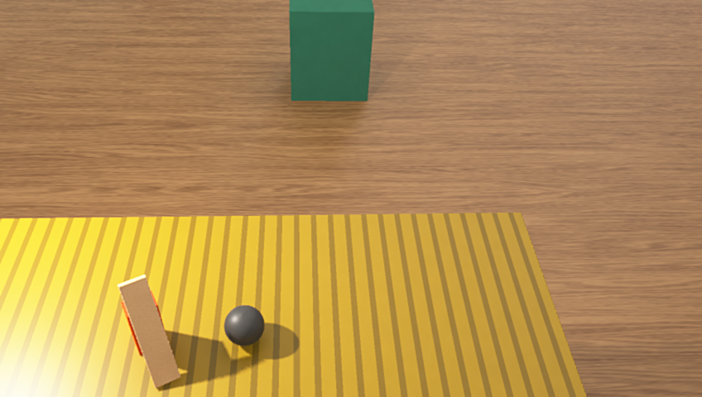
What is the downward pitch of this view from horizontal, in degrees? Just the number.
44

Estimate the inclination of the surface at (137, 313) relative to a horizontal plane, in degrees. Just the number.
60

